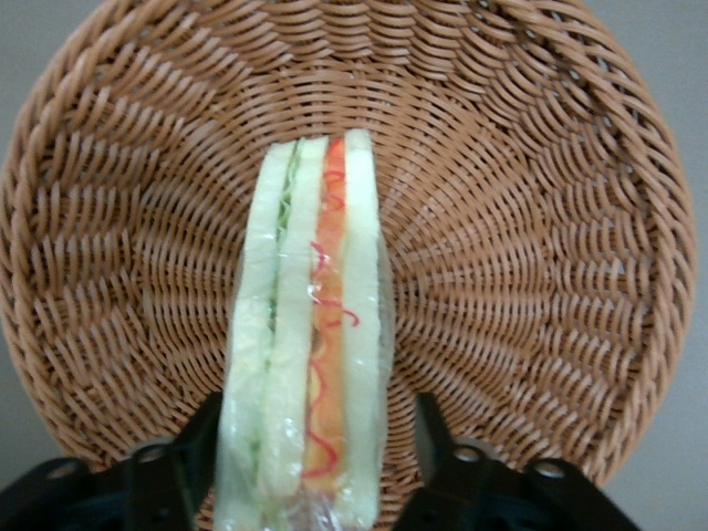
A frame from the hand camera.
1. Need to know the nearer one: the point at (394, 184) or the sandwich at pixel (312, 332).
the sandwich at pixel (312, 332)
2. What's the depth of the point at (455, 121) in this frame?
~20.1 centimeters
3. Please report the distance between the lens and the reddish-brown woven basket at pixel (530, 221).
~21.1 centimeters
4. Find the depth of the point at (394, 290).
~21.7 centimeters
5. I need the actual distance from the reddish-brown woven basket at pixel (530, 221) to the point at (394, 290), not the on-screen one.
~7.5 centimeters
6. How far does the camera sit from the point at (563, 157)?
~18.8 centimeters
